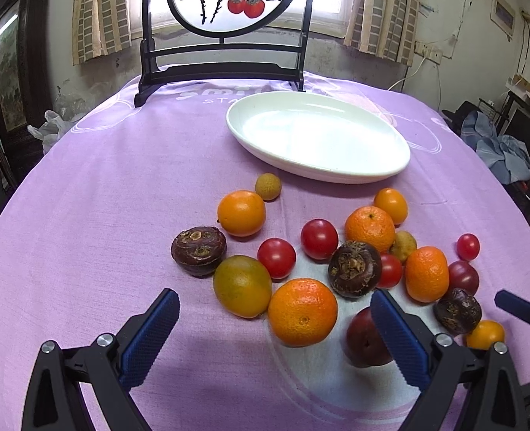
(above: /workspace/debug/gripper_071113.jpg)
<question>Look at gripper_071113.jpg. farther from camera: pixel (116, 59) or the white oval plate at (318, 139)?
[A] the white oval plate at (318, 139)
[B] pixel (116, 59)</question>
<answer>B</answer>
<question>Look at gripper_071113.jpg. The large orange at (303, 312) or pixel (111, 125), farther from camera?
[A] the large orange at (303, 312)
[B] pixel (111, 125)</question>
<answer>B</answer>
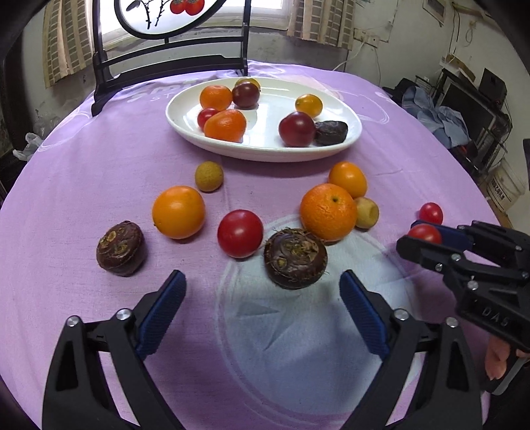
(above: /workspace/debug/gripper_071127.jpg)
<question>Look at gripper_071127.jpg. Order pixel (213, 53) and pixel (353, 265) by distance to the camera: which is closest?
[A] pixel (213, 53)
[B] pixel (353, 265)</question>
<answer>B</answer>
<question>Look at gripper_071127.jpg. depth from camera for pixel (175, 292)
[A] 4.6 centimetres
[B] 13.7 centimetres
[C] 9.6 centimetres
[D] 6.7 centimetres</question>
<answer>C</answer>
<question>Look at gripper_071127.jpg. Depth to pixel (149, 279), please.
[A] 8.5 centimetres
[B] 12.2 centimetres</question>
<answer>B</answer>
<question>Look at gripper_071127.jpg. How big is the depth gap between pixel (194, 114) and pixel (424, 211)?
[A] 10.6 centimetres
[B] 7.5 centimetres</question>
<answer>B</answer>
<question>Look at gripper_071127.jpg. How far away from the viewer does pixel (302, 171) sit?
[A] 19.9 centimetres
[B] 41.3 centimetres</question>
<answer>A</answer>
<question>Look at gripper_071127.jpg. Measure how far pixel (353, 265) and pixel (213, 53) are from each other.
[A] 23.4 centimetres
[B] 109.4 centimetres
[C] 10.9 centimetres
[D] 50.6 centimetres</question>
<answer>B</answer>
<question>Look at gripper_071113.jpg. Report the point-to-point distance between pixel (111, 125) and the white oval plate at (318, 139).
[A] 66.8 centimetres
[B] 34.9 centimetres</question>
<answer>B</answer>
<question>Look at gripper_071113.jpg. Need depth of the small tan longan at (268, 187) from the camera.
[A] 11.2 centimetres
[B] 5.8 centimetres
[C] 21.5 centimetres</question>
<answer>C</answer>
